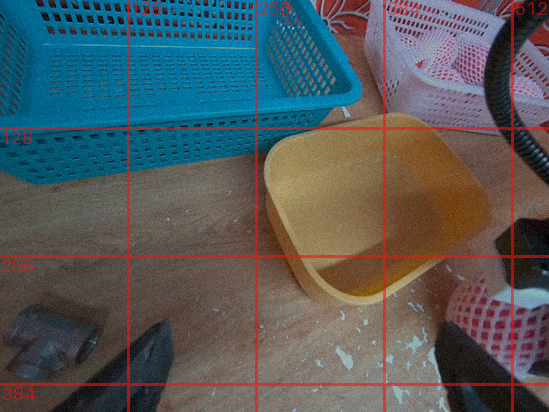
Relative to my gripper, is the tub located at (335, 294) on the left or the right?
right

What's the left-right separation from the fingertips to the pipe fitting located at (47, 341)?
left 16.7 cm

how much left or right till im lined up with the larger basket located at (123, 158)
left 16.4 cm

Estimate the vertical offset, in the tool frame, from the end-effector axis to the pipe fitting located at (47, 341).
down 7.7 cm

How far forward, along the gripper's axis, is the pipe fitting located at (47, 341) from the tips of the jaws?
approx. 5.0 cm

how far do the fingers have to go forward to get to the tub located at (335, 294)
approx. 8.2 cm

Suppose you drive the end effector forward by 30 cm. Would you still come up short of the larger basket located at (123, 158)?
no

